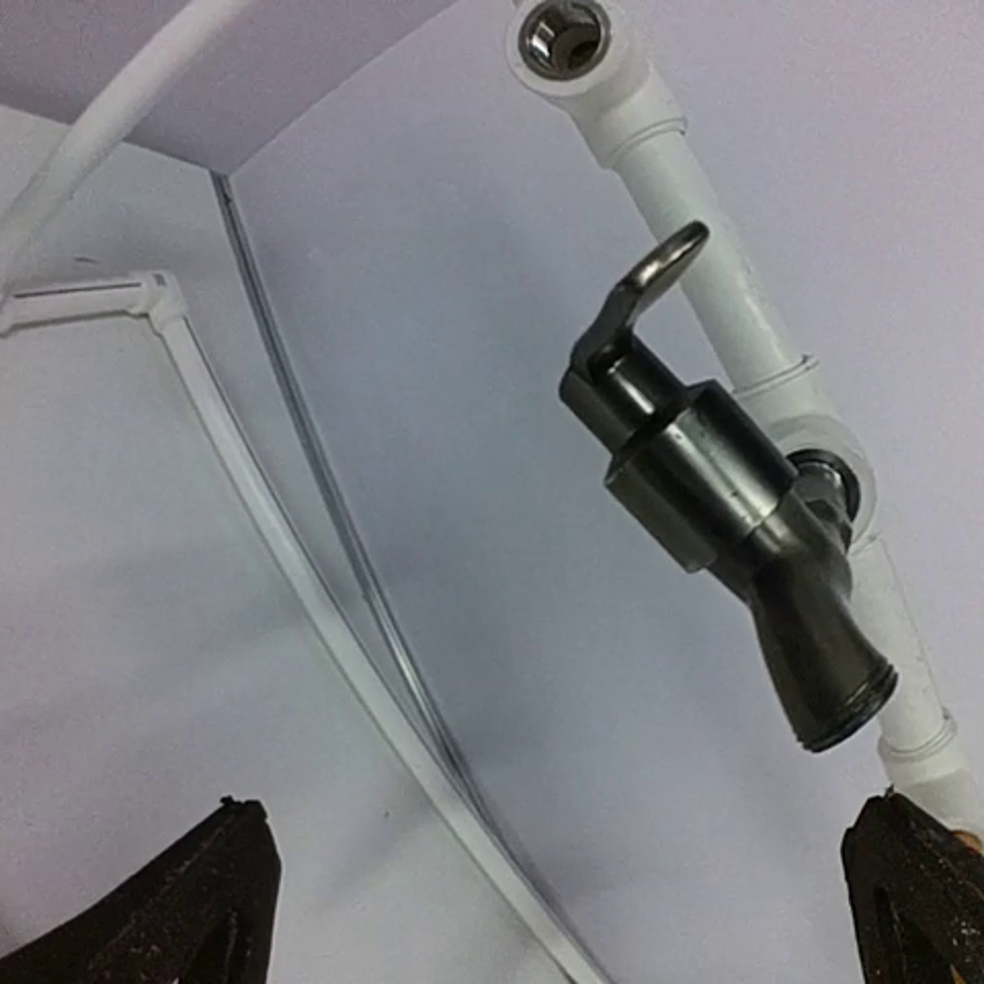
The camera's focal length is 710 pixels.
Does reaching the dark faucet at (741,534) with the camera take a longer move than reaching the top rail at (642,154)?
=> no
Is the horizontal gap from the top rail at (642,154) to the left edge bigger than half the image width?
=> yes
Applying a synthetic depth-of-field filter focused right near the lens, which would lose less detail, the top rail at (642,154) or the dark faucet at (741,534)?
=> the dark faucet
